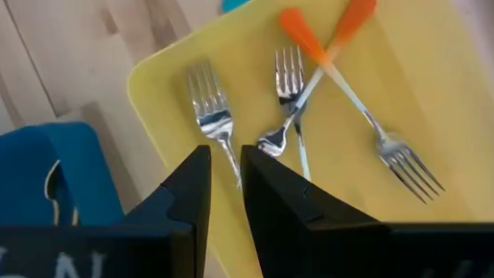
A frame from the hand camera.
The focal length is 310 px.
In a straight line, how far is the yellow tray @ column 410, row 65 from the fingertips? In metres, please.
0.196 metres

